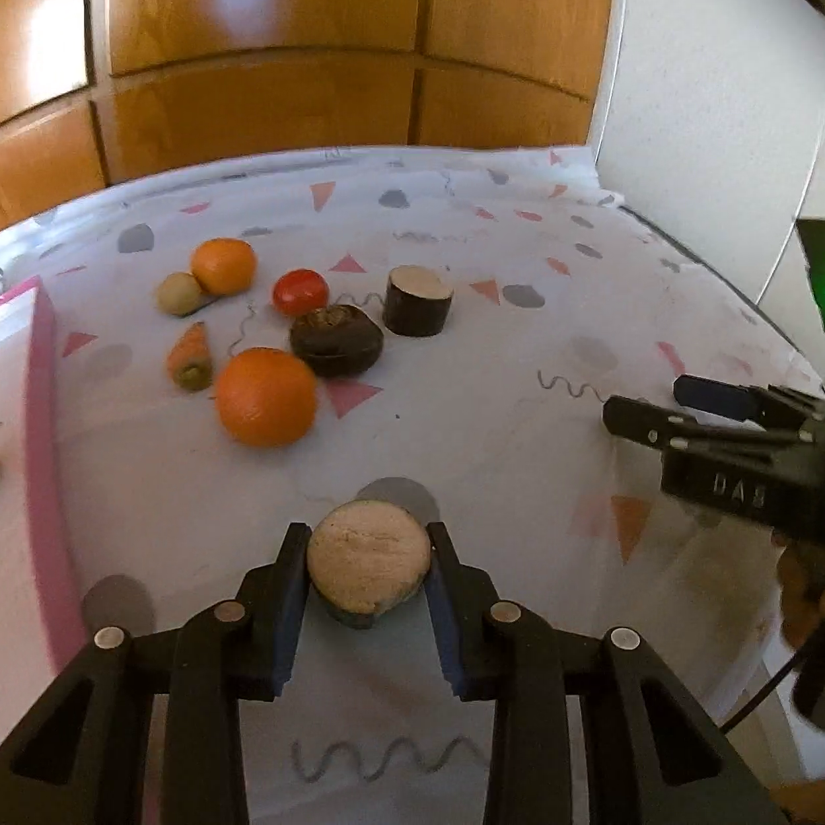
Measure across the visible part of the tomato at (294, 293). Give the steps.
Actual size ≈ 3.1 cm
Endpoints: (272, 303), (326, 281)
Apparent size = √((326 − 272)² + (303 − 281)²) = 58 px
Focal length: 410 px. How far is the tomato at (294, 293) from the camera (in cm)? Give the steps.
Depth = focal length × actual size ÷ apparent size = 410 × 3.1 ÷ 58 = 21.9 cm
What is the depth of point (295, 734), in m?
0.086
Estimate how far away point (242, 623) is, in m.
0.072
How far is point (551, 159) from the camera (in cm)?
45.8
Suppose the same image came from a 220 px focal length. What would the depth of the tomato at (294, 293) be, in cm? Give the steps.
Depth = focal length × actual size ÷ apparent size = 220 × 3.1 ÷ 58 = 11.8 cm
